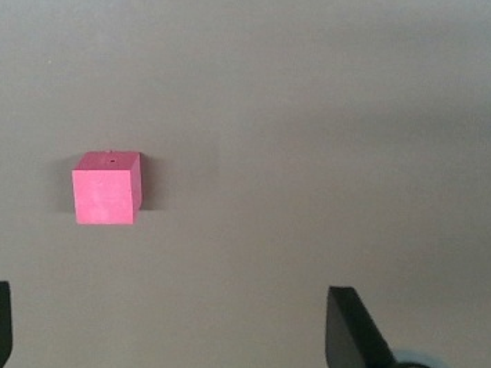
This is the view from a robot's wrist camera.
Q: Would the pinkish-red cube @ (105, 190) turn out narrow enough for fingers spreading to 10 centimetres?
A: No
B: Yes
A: B: Yes
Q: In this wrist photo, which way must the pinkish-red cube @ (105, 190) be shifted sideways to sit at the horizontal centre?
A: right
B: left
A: A: right
